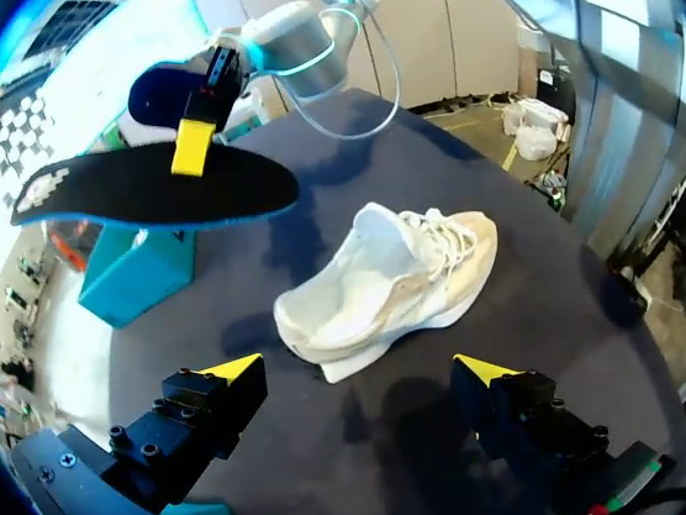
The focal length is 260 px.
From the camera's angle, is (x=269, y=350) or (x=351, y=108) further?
(x=351, y=108)

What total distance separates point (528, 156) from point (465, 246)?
71.75 inches

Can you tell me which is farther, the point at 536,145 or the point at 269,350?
the point at 536,145

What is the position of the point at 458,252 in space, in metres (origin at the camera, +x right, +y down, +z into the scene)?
(0.122, -0.005, 0.258)

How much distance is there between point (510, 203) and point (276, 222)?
424 mm

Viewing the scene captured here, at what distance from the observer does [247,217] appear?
0.477 feet

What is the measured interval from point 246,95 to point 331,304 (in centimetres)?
207.9

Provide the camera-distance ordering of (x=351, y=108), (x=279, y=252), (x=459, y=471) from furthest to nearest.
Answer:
(x=351, y=108) > (x=279, y=252) > (x=459, y=471)

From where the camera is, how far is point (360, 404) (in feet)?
0.857

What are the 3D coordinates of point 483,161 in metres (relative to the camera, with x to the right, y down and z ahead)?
(0.278, -0.195, 0.445)

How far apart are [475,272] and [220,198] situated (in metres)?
0.259

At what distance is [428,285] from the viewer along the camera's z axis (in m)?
0.254

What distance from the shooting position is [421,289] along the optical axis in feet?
0.770

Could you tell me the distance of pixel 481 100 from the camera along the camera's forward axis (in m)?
2.085

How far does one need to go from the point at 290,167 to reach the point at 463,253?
0.484 m

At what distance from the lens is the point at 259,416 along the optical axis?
27.7cm

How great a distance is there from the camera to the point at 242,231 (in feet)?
1.648

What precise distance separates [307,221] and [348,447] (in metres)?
0.364

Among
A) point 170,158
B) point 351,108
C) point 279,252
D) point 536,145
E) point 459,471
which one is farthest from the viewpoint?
point 536,145

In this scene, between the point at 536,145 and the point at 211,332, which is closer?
the point at 211,332

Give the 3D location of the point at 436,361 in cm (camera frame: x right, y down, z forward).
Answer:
(10.5, 11.9, 26.8)

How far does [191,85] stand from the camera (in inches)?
6.56

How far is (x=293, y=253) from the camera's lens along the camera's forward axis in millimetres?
427
